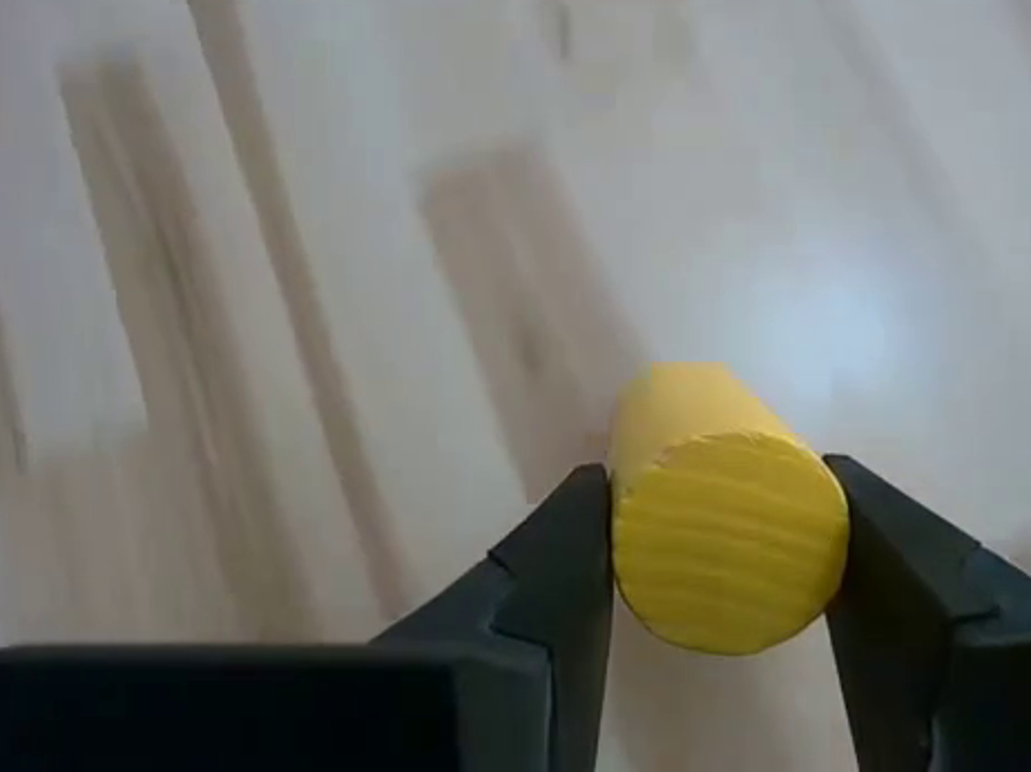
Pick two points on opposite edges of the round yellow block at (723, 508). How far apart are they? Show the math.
Physical size: about 2.8 cm
Edge pixels: (614, 508), (844, 508)
Size in pixels = 844 - 614 = 230 px
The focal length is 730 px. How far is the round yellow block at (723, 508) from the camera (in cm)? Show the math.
Distance from the camera = focal length * physical size / size in pixels = 730 * 2.8 / 230 = 8.9 cm
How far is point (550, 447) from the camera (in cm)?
18.5
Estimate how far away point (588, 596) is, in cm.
8.5
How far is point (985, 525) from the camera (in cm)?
17.7
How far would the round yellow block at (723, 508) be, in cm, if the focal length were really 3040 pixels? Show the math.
Distance from the camera = focal length * physical size / size in pixels = 3040 * 2.8 / 230 = 37.0 cm
